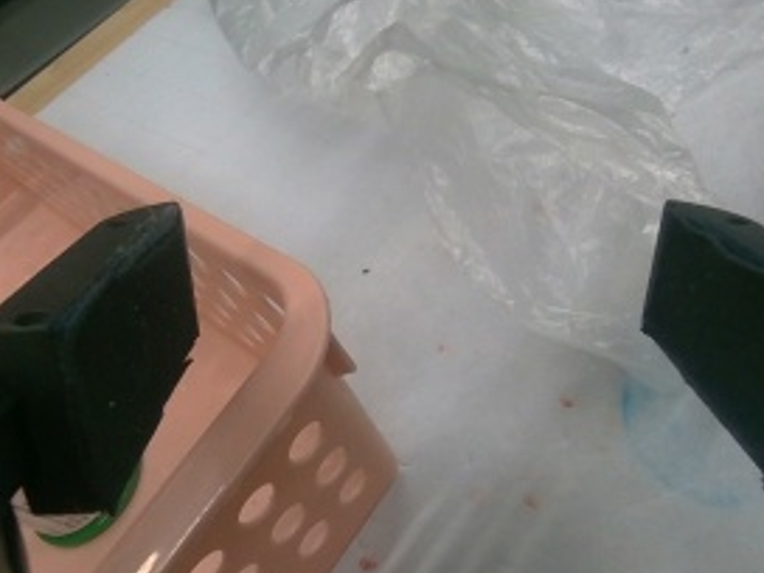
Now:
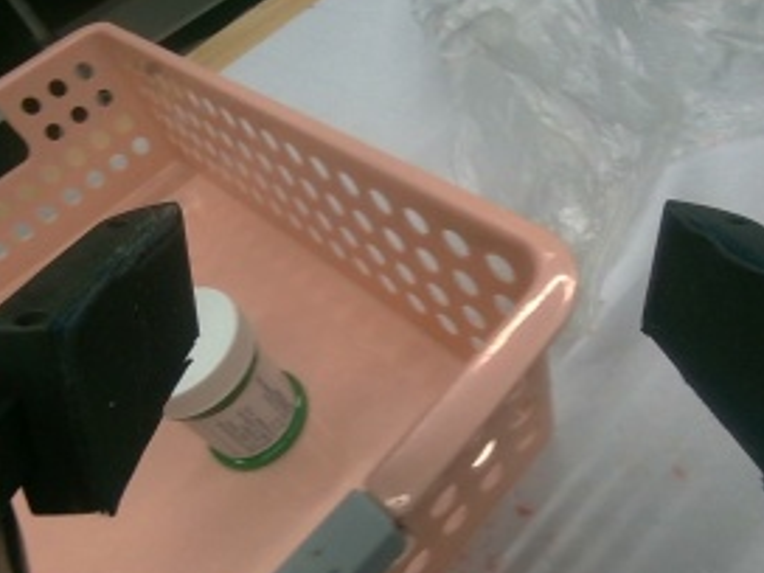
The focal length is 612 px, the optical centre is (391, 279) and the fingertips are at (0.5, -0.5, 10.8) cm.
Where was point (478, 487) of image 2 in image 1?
[297, 552]
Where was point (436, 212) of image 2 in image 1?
[214, 256]
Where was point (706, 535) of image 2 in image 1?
out of view
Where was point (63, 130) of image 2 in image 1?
out of view
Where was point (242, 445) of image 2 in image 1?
[60, 522]
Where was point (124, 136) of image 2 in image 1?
out of view
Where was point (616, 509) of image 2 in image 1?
[465, 553]
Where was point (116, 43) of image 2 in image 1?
out of view
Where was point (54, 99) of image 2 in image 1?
out of view
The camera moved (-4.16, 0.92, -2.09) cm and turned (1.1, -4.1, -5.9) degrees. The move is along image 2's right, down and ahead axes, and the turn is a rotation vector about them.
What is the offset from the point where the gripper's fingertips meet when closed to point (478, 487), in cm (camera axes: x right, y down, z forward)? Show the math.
Same point in image 1: (297, 552)
Lens distortion: small
With the camera's turn undone = (297, 552) rotated by (-1.1, 4.1, 5.9) degrees = (313, 554)
Disparity in x = 313 - 478 = -165 px
Pixels from centre = 313 - 391 = -78 px
Depth = (focal length * move right - pixels from centre * move ahead) / disparity = (612 * (-4.16) - (-78) * (-2.09)) / (-165) = (-2545.92 - 163.02) / (-165) = -2708.94 / (-165) = 16.4 cm
Right of the camera = (x - centre x) * depth / focal length = (478 - 391) * 16.4 / 612 = 2.3 cm
Down from the camera = (y - centre y) * depth / focal length = (487 - 279) * 16.4 / 612 = 5.6 cm
Offset = (right, down, depth) - fingertips = (2.3, 5.6, 16.4) - (0.5, -0.5, 10.8) = (1.8, 6.1, 5.6) cm
Between the fingers? no
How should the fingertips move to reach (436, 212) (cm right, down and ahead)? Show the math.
Same point in image 1: (214, 256)
Lens distortion: small
With the camera's turn undone = (214, 256) rotated by (-1.1, 4.1, 5.9) degrees = (263, 253)
Disparity in x = 263 - 436 = -173 px
Pixels from centre = 263 - 391 = -128 px
Depth = (focal length * move right - pixels from centre * move ahead) / disparity = (612 * (-4.16) - (-128) * (-2.09)) / (-173) = (-2545.92 - 267.52) / (-173) = -2813.44 / (-173) = 16.3 cm
Right of the camera = (x - centre x) * depth / focal length = (436 - 391) * 16.3 / 612 = 1.2 cm
Down from the camera = (y - centre y) * depth / focal length = (212 - 279) * 16.3 / 612 = -1.8 cm
Offset = (right, down, depth) - fingertips = (1.2, -1.8, 16.3) - (0.5, -0.5, 10.8) = (0.7, -1.3, 5.5) cm
Between the fingers? no
